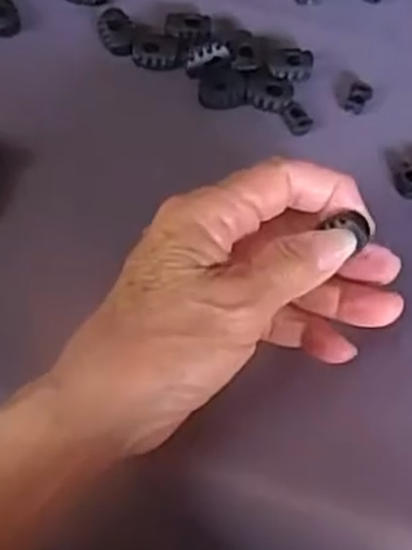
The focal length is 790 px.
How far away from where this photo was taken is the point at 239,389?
1.043 feet

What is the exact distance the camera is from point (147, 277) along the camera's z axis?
0.876 feet

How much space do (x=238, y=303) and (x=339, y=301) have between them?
0.06 m

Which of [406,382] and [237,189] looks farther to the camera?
[406,382]

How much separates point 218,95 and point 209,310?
0.14 meters

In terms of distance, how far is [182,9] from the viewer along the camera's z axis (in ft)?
1.28

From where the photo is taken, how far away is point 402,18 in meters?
0.39

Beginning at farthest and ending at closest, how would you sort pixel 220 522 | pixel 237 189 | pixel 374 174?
pixel 374 174 → pixel 220 522 → pixel 237 189

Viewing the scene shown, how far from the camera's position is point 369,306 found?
0.31 metres

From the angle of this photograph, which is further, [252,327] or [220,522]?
[220,522]

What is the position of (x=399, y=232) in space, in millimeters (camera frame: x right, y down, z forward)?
(85, -19, 357)

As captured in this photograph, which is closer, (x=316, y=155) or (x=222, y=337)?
(x=222, y=337)

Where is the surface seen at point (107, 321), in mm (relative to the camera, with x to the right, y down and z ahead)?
(-33, 16, 262)

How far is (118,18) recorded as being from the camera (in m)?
0.38

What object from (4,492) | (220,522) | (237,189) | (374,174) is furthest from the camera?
(374,174)

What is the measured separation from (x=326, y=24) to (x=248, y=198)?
14.4 cm

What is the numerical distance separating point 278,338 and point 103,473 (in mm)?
92

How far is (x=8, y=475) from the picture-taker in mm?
254

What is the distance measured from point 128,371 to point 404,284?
148 millimetres

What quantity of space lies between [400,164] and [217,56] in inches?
3.88

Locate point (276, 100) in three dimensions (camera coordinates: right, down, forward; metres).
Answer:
(0.032, -0.080, 0.368)

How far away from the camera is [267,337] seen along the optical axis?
0.33m

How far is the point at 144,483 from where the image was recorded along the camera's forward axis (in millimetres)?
296
